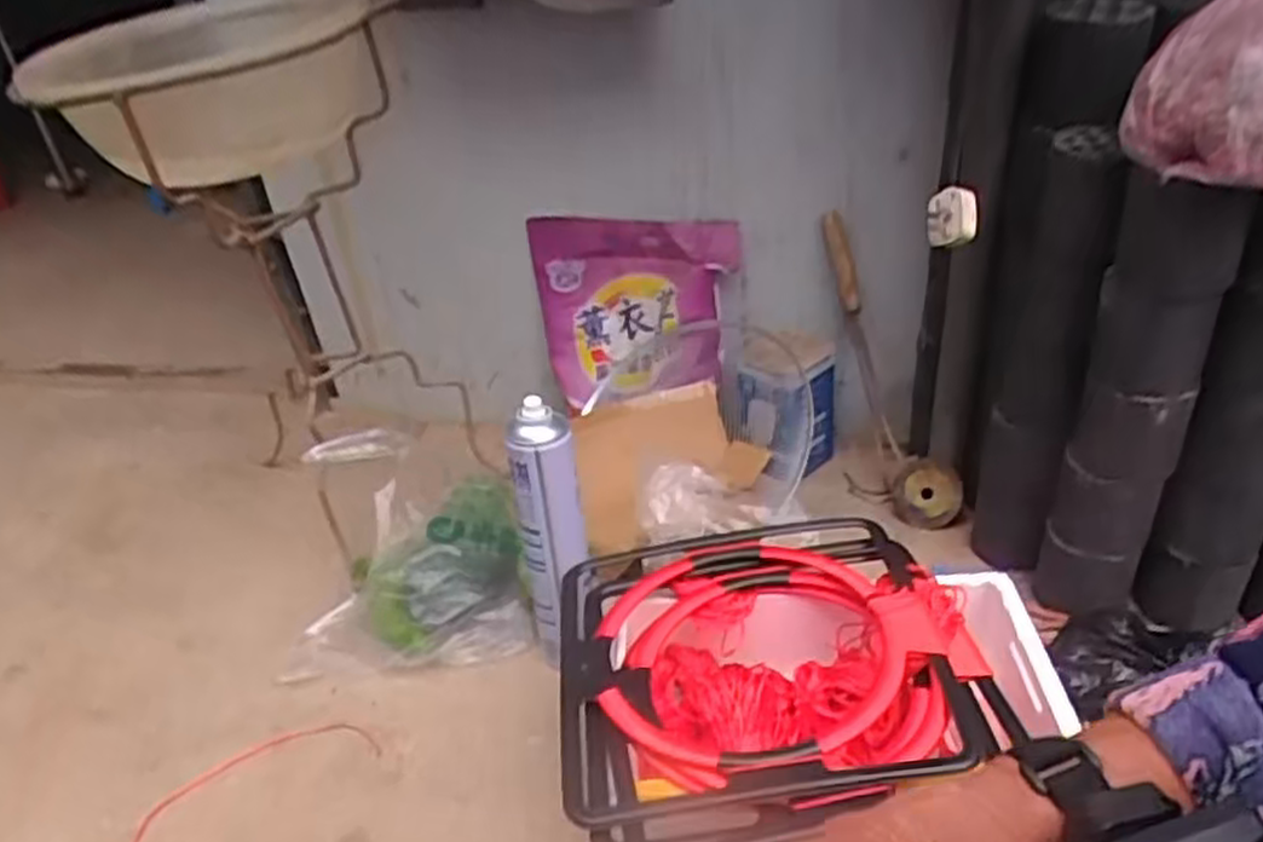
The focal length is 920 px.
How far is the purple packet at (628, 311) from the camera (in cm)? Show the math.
Edge pixels: (531, 265), (743, 265)
Actual span: about 29.1 cm
Apparent span = 743 - 531 = 212 px
Depth = focal length * actual span / apparent span = 920 * 29.1 / 212 = 126.3 cm
